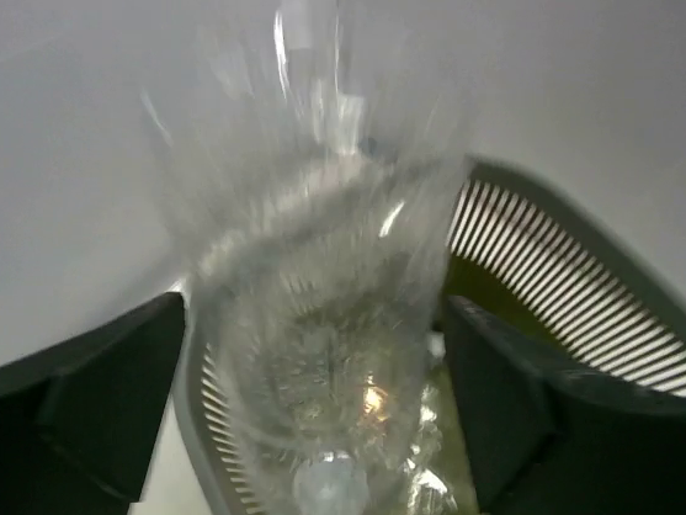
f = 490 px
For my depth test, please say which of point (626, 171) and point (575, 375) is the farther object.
point (626, 171)

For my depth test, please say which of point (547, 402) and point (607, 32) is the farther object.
point (607, 32)

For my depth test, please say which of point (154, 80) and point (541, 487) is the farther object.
point (154, 80)

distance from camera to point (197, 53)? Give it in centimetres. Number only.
43.3

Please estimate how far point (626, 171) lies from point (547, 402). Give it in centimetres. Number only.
44.3

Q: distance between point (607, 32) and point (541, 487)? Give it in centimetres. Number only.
39.6

